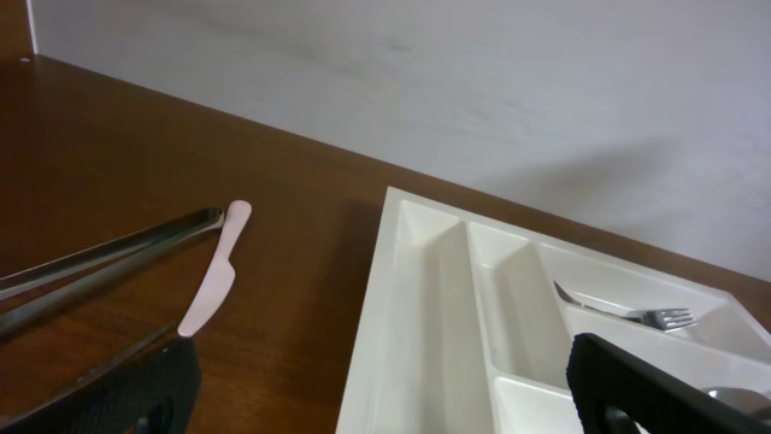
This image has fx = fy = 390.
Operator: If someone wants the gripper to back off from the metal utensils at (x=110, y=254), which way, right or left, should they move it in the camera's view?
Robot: Right.
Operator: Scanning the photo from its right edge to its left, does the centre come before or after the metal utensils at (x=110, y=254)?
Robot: Before.
